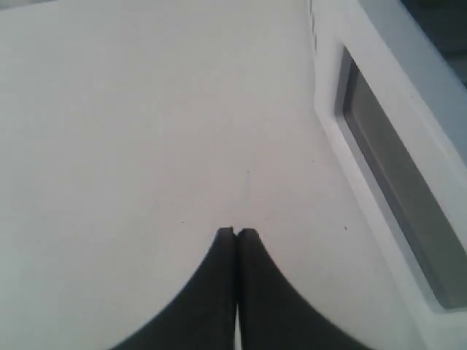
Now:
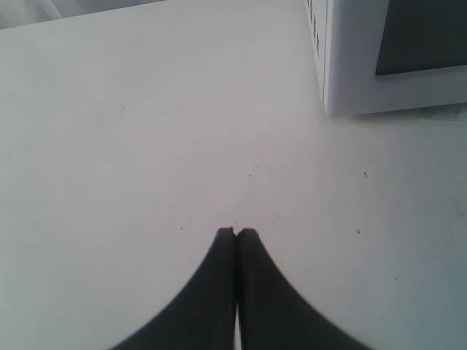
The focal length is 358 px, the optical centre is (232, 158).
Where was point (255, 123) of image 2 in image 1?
[253, 117]
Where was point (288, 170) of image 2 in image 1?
[284, 166]
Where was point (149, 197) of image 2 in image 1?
[154, 191]
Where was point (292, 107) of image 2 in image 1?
[289, 101]
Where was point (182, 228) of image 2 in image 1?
[185, 222]
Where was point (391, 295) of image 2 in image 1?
[373, 286]
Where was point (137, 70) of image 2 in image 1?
[135, 57]
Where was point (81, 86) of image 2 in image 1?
[79, 74]
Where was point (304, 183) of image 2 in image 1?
[299, 179]
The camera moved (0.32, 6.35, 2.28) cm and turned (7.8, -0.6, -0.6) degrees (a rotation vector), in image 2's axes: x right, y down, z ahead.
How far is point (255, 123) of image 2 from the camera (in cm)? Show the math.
In image 1: (253, 117)
Lens distortion: small
Without the rotation = (253, 117) rotated by (-7.8, 0.6, 0.6) degrees = (257, 166)
Shift in y = 166 − 123 = 43 px
Pixels from centre = 166 − 158 = 8 px
Depth = (focal length × move down − pixels from centre × move ahead) / shift = (358 × 6.35 − 8 × 2.28) / 43 = (2273.3 − 18.24) / 43 = 2255.06 / 43 = 52.4 cm
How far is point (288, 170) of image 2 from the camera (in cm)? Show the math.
In image 1: (284, 166)
Lens distortion: small
Without the rotation = (284, 166) rotated by (-7.8, 0.6, 0.6) degrees = (288, 216)
Shift in y = 216 − 170 = 46 px
Pixels from centre = 216 − 158 = 58 px
Depth = (focal length × move down − pixels from centre × move ahead) / shift = (358 × 6.35 − 58 × 2.28) / 46 = (2273.3 − 132.24) / 46 = 2141.06 / 46 = 46.5 cm
